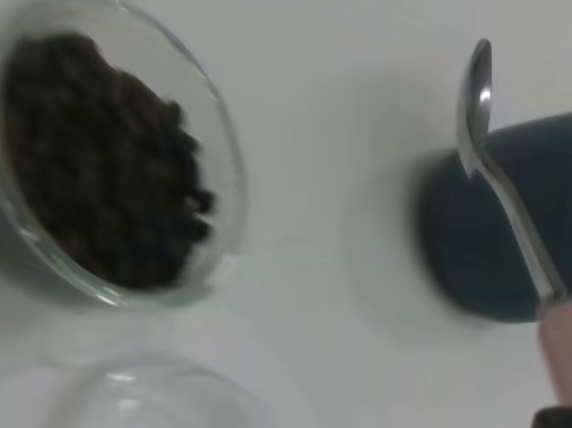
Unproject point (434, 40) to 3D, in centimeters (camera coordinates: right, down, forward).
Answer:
(7.8, -9.2, 55.3)

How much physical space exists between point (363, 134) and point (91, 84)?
0.23m

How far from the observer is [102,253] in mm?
256

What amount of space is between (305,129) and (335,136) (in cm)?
2.0

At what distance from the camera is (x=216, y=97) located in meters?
0.30

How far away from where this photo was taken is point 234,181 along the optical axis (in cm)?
29.7

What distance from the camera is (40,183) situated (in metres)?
0.25

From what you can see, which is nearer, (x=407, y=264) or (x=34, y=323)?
(x=34, y=323)

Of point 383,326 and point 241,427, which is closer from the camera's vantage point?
point 241,427

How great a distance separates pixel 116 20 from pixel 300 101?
184 mm

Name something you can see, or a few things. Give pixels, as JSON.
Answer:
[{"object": "pink spoon", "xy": [536, 273]}]

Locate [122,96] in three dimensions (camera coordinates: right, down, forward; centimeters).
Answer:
(-4.5, -3.3, 28.4)

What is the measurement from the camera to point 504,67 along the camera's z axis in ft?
1.96

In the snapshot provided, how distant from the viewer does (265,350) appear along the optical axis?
39.9cm

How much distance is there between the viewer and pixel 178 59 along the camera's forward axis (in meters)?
0.29

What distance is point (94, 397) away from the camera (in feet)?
1.10

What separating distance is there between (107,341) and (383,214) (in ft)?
0.57

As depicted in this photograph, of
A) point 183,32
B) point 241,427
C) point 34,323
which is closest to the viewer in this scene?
point 34,323
